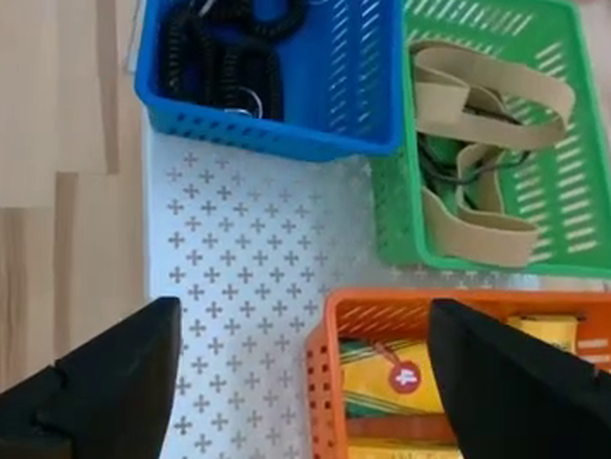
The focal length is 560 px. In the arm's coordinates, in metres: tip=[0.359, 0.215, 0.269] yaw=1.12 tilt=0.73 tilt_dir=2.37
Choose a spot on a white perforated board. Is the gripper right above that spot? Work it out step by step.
White perforated board: pixel (237, 344)
Going straight down, the gripper lands at: (149, 384)
Gap right in the picture ≈ 0.023 m
Gap up in the picture ≈ 0.012 m
Picture right, in the arm's axes = (cos(yaw), sin(yaw)) = (cos(1.12), sin(1.12)) = (0.436, 0.900)
Picture up, in the arm's axes = (-sin(yaw), cos(yaw)) = (-0.900, 0.436)
Move = gap right × picture right + gap up × picture up = 0.023 × (0.436, 0.900) + 0.012 × (-0.900, 0.436) = (-0.001, 0.026) m
Goal = tip + move = (0.359, 0.215) + (-0.001, 0.026) = (0.358, 0.241) m
Length of the move = √((-0.001)² + 0.026²) = 0.026 m
Lined up (within 0.02 m)? 0.026 ≥ 0.02, so no
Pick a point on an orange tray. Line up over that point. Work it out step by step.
Orange tray: pixel (390, 313)
Going straight down, the gripper lands at: (149, 384)
Gap right in the picture ≈ 0.077 m
Gap up in the picture ≈ 0.022 m
Picture right, in the arm's axes = (cos(yaw), sin(yaw)) = (cos(1.12), sin(1.12)) = (0.436, 0.900)
Picture up, in the arm's axes = (-sin(yaw), cos(yaw)) = (-0.900, 0.436)
Move = gap right × picture right + gap up × picture up = 0.077 × (0.436, 0.900) + 0.022 × (-0.900, 0.436) = (0.014, 0.079) m
Goal = tip + move = (0.359, 0.215) + (0.014, 0.079) = (0.373, 0.294) m
Length of the move = √(0.014² + 0.079²) = 0.080 m
Lined up already (within 0.02 m)? 0.080 ≥ 0.02, so no
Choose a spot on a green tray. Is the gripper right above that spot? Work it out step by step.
Green tray: pixel (596, 205)
Going straight down, the gripper lands at: (149, 384)
Gap right in the picture ≈ 0.190 m
Gap up in the picture ≈ 0.080 m
Picture right, in the arm's axes = (cos(yaw), sin(yaw)) = (cos(1.12), sin(1.12)) = (0.436, 0.900)
Picture up, in the arm's axes = (-sin(yaw), cos(yaw)) = (-0.900, 0.436)
Move = gap right × picture right + gap up × picture up = 0.190 × (0.436, 0.900) + 0.080 × (-0.900, 0.436) = (0.011, 0.206) m
Goal = tip + move = (0.359, 0.215) + (0.011, 0.206) = (0.370, 0.421) m
Length of the move = √(0.011² + 0.206²) = 0.206 m
Lined up (within 0.02 m)? 0.206 ≥ 0.02, so no
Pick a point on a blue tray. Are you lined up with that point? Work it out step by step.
Blue tray: pixel (364, 76)
Going straight down, the gripper lands at: (149, 384)
Gap right in the picture ≈ 0.074 m
Gap up in the picture ≈ 0.137 m
Picture right, in the arm's axes = (cos(yaw), sin(yaw)) = (cos(1.12), sin(1.12)) = (0.436, 0.900)
Picture up, in the arm's axes = (-sin(yaw), cos(yaw)) = (-0.900, 0.436)
Move = gap right × picture right + gap up × picture up = 0.074 × (0.436, 0.900) + 0.137 × (-0.900, 0.436) = (-0.091, 0.126) m
Goal = tip + move = (0.359, 0.215) + (-0.091, 0.126) = (0.268, 0.341) m
Length of the move = √((-0.091)² + 0.126²) = 0.155 m
Lined up (within 0.02 m)? 0.155 ≥ 0.02, so no
